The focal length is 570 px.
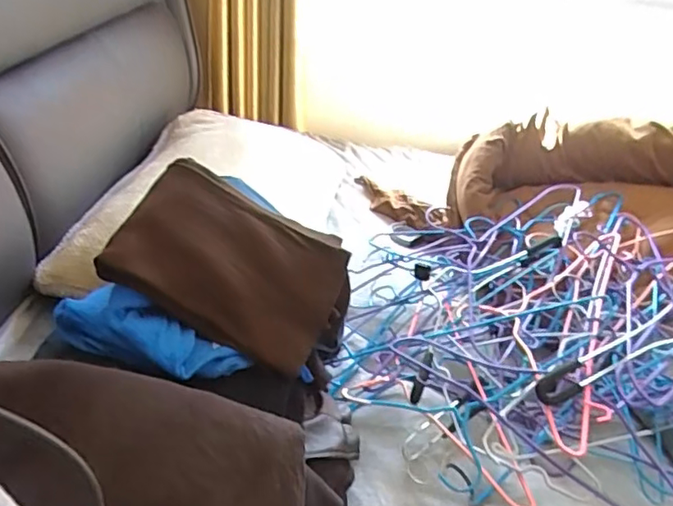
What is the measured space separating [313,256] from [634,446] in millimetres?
479

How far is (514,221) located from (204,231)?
1.852 ft

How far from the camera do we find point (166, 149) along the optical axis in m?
1.21

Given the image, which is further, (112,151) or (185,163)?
(112,151)

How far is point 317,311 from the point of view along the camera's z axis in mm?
686

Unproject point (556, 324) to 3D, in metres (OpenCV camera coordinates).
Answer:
(0.329, 0.106, 0.854)

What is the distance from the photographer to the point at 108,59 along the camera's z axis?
3.677 ft

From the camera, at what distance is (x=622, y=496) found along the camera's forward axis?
72.7 centimetres

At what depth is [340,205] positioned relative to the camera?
4.270ft

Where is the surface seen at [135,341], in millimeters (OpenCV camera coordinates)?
(-215, 94, 611)

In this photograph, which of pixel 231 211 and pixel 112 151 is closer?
pixel 231 211

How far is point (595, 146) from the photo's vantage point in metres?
1.05

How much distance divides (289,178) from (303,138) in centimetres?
26.7

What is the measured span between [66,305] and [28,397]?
12.0cm

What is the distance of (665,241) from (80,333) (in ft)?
2.89

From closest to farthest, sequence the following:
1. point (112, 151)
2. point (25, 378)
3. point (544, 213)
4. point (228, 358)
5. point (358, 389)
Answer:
point (25, 378) < point (228, 358) < point (358, 389) < point (544, 213) < point (112, 151)

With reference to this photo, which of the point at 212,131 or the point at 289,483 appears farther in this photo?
the point at 212,131

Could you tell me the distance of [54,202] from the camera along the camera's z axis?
1096mm

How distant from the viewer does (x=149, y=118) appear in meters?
1.28

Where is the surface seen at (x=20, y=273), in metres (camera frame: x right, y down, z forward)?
(-0.479, 0.030, 0.865)

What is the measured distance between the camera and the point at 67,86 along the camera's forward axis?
42.64 inches

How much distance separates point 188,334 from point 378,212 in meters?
0.73

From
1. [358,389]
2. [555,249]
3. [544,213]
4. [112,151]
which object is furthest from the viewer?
[112,151]
